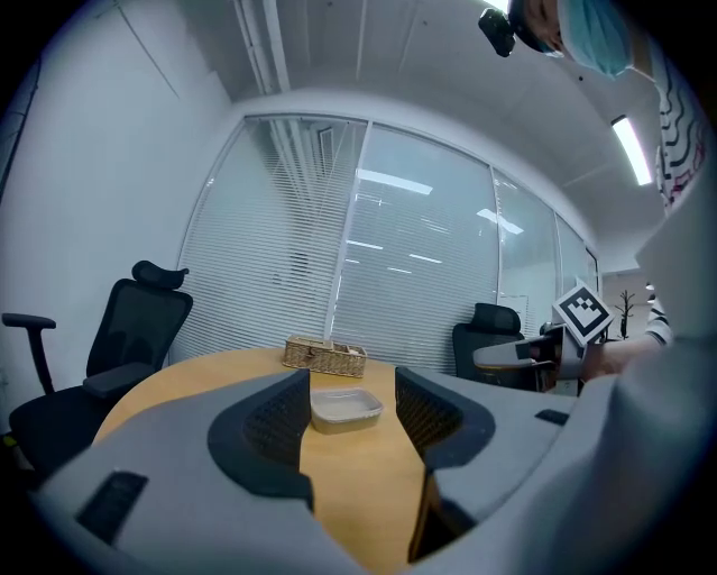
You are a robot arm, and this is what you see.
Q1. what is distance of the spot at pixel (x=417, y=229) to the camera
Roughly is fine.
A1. ~100 centimetres

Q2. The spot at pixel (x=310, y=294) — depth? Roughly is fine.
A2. ~91 centimetres

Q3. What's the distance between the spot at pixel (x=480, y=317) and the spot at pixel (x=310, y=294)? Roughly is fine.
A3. ~102 centimetres

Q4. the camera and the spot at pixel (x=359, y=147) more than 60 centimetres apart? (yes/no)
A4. Yes

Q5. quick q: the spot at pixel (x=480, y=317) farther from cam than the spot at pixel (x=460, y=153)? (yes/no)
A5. No

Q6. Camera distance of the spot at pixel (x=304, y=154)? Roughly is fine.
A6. ~98 centimetres

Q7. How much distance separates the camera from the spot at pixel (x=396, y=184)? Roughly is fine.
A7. ~102 centimetres

